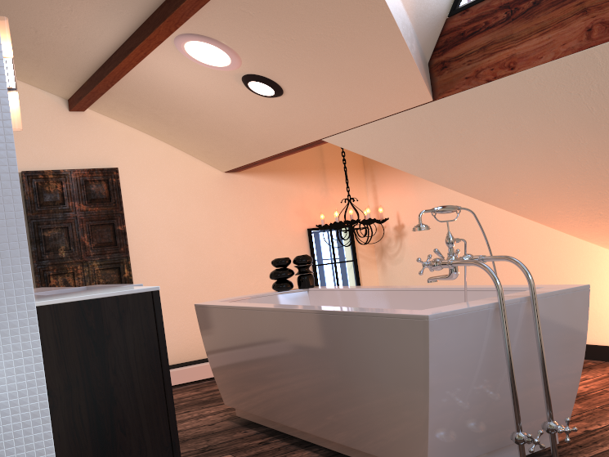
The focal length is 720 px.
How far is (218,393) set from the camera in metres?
4.83

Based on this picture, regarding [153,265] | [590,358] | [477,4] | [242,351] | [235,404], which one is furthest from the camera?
[153,265]

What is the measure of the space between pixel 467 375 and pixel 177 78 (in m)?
2.65

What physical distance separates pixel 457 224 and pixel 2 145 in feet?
13.6

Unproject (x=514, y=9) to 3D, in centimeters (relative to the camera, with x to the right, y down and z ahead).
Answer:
(89, -93, 305)

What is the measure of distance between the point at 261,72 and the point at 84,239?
6.68ft

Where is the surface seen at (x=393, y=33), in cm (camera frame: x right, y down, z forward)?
(38, -84, 312)

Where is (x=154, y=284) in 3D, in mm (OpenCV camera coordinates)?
(-1104, 412, 5433)

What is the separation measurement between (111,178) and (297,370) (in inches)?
106

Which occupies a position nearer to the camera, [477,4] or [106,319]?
[106,319]

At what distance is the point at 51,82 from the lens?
16.3 ft

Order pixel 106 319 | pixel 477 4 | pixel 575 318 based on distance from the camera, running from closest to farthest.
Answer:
pixel 106 319, pixel 575 318, pixel 477 4

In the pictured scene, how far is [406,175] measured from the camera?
233 inches

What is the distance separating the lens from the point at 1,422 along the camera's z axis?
5.53ft

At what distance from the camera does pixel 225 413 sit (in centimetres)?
422

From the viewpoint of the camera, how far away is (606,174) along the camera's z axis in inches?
123

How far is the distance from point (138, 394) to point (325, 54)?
78.6 inches

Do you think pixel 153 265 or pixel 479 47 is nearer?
pixel 479 47

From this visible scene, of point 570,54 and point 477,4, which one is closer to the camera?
point 570,54

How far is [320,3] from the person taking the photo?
10.1 feet

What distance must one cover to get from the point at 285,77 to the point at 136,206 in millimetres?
2032

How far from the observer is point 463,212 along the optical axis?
5.36 metres

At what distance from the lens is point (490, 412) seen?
2.56m
